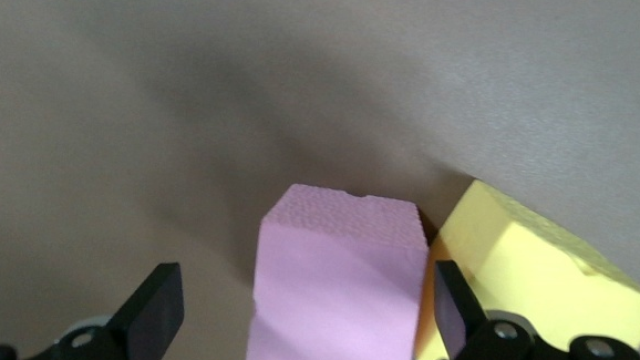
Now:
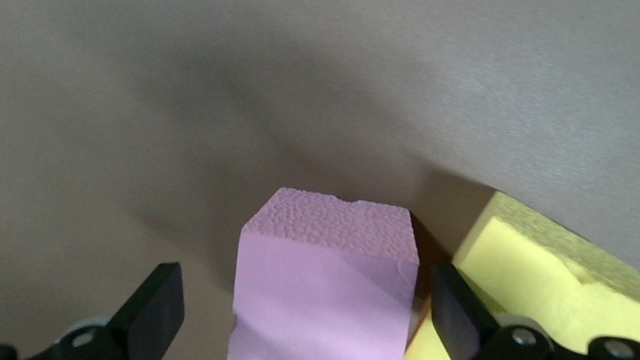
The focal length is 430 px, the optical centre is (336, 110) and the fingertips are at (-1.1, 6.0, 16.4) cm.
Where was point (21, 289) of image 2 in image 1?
[32, 277]
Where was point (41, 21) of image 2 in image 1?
[48, 10]
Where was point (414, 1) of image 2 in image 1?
out of view
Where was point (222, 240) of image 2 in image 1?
[236, 232]
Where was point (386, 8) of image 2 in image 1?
[375, 4]
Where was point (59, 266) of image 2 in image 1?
[70, 255]
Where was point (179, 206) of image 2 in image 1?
[193, 199]
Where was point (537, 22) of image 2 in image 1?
[515, 21]
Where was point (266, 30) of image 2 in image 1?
[261, 22]
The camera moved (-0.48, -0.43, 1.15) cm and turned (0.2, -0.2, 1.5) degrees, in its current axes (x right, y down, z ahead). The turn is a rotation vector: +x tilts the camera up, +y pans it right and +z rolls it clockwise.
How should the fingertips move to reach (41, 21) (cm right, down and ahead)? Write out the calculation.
In image 1: (48, 10)
Lens distortion: small
Corrected for the turn = (48, 10) rotated by (-0.2, 0.2, -1.5) degrees = (48, 19)
Disparity in x = 48 - 41 = 7 px, too small to triangulate
Depth by eye ~ 20.5 cm
Right of the camera ~ -14.3 cm
Down from the camera ~ -4.3 cm
Offset = (right, down, depth) - fingertips = (-14.3, -4.3, 20.5) - (-1.1, 6.0, 16.4) = (-13.2, -10.3, 4.1) cm
If I closed now, would that point be between the fingertips? no
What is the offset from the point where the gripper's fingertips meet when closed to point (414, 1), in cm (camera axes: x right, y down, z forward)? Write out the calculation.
In image 1: out of view, so can't triangulate
Depth by eye ~ 18.5 cm
Right of the camera = (x - centre x) * depth / focal length = (414 - 336) * 18.5 / 430 = 3.4 cm
Down from the camera = (y - centre y) * depth / focal length = (1 - 110) * 18.5 / 430 = -4.7 cm
Offset = (right, down, depth) - fingertips = (3.4, -4.7, 18.5) - (-1.1, 6.0, 16.4) = (4.5, -10.7, 2.1) cm
If I closed now, would that point be between the fingertips? no
